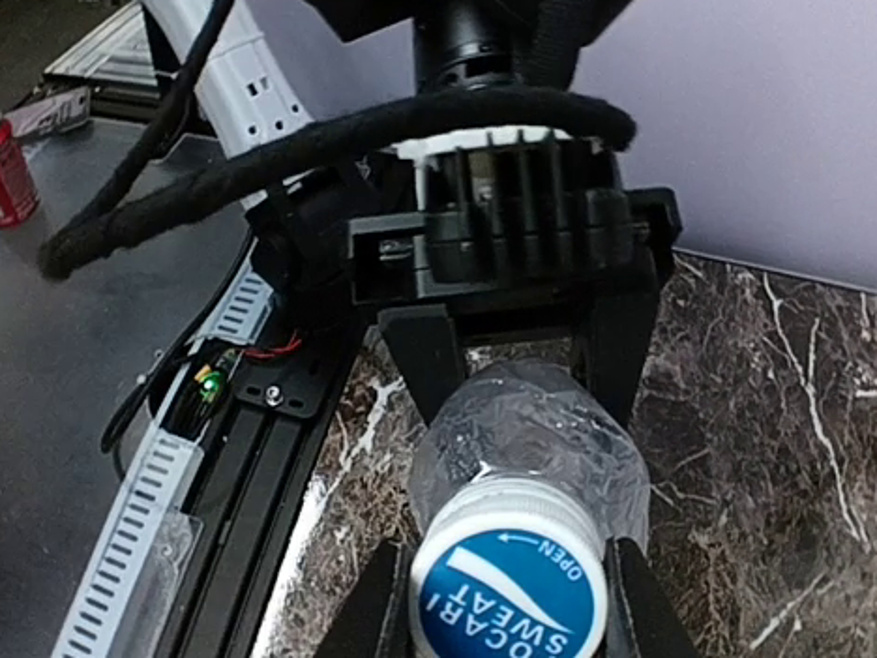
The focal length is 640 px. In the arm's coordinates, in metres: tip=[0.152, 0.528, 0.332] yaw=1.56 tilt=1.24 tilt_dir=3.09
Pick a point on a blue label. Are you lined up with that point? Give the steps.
Blue label: at (508, 597)
Going straight down, the gripper lands at: (507, 568)
Offset right in the picture ≈ -0.002 m
Offset up in the picture ≈ -0.008 m
Picture right, in the arm's axes = (cos(yaw), sin(yaw)) = (cos(1.56), sin(1.56)) = (0.011, 1.000)
Picture up, in the arm's axes = (-sin(yaw), cos(yaw)) = (-1.000, 0.011)
Move = offset right × picture right + offset up × picture up = -0.002 × (0.011, 1.000) + (-0.008) × (-1.000, 0.011) = (0.008, -0.002) m
New position = tip + move = (0.152, 0.528) + (0.008, -0.002) = (0.160, 0.526) m
Distance to move = √(0.008² + (-0.002)²) = 0.008 m
Lined up (within 0.02 m)? 0.008 < 0.02, so yes
